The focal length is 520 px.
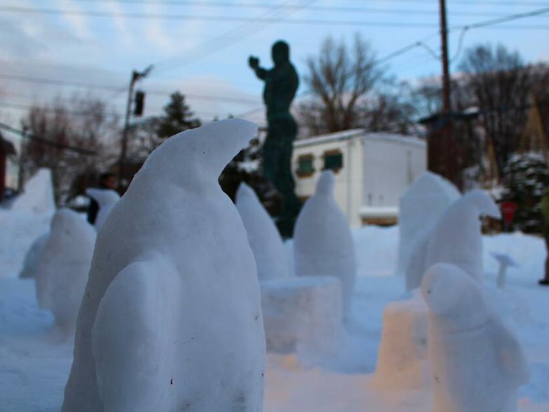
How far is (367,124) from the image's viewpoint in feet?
83.3

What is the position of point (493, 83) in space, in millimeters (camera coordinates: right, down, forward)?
(10944, -6153, 26133)

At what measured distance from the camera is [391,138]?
22447 mm

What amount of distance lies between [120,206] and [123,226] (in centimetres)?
10

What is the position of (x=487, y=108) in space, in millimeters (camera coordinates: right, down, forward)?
(10628, -4870, 26012)

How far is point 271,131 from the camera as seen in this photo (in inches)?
367

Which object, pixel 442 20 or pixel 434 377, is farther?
pixel 442 20

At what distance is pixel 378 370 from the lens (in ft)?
11.4

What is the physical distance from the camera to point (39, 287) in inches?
173

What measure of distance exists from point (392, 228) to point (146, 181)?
11735mm

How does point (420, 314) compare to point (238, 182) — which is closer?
point (420, 314)

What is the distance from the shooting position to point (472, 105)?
26.6 meters

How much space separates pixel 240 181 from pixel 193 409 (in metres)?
19.9

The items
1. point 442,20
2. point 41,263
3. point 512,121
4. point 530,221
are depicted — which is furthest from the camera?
point 512,121

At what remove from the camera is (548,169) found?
17713 millimetres

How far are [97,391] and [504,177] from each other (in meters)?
20.6

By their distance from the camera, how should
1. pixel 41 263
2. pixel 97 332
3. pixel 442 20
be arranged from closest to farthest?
pixel 97 332, pixel 41 263, pixel 442 20

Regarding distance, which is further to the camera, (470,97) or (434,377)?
(470,97)

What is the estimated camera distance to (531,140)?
2196cm

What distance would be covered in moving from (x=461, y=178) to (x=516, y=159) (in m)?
3.72

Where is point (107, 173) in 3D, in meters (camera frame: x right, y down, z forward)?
(-2.05, -0.40, 6.48)

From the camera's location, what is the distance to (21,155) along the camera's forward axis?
81.8 feet

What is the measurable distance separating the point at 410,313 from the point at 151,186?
2.26 metres
